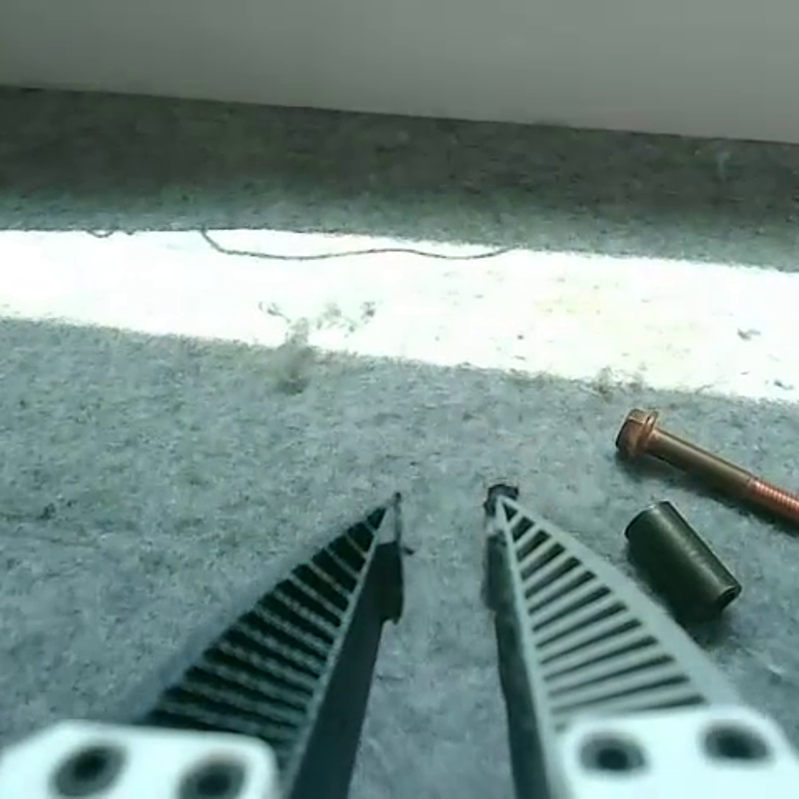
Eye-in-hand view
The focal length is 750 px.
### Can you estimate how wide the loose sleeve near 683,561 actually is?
Somewhere near 2.1 cm.

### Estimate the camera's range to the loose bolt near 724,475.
Somewhere near 25.8 cm.

